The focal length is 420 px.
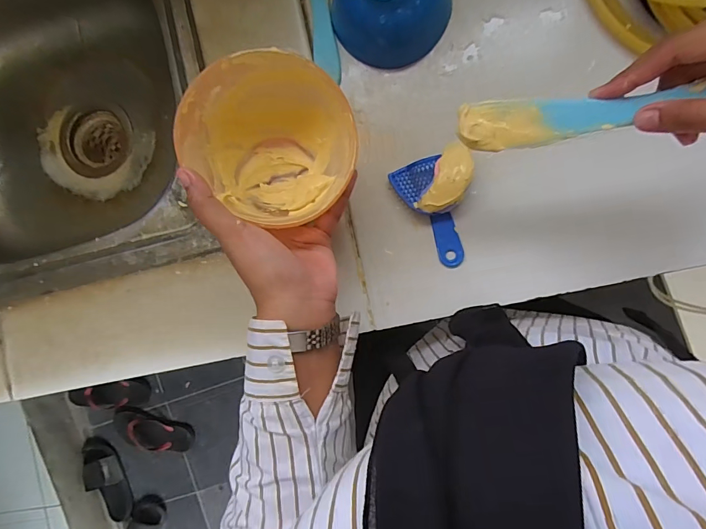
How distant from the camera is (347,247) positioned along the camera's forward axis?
0.389m

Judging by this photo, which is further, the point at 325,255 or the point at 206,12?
the point at 206,12

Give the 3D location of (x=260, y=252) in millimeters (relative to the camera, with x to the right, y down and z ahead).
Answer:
(-60, -8, 270)

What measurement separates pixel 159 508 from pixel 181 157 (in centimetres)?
135.4

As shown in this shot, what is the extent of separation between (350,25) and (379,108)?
0.237ft

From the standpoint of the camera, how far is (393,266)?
38.5 cm

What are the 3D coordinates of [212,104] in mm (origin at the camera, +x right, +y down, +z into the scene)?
(-101, -115, 302)

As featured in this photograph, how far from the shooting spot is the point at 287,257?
0.279m

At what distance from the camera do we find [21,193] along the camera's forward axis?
1.781 feet

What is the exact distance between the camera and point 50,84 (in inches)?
21.24

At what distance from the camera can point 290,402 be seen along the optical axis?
278 millimetres

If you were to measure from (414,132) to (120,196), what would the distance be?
0.412m

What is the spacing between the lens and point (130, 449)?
4.185 ft

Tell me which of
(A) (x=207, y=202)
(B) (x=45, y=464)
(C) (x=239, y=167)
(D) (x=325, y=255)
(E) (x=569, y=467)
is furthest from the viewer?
(B) (x=45, y=464)

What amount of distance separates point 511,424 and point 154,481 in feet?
4.666

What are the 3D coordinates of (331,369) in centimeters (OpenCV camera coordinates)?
(-1.5, 7.4, 29.6)

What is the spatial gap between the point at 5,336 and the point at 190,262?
0.219 metres

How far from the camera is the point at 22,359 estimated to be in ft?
1.431

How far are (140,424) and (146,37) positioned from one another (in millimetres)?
1127

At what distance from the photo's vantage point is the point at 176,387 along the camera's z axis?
127.0 centimetres

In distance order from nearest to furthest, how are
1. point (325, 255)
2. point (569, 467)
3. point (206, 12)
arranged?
point (569, 467), point (325, 255), point (206, 12)

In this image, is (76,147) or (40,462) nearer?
(76,147)

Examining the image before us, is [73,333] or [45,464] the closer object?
[73,333]
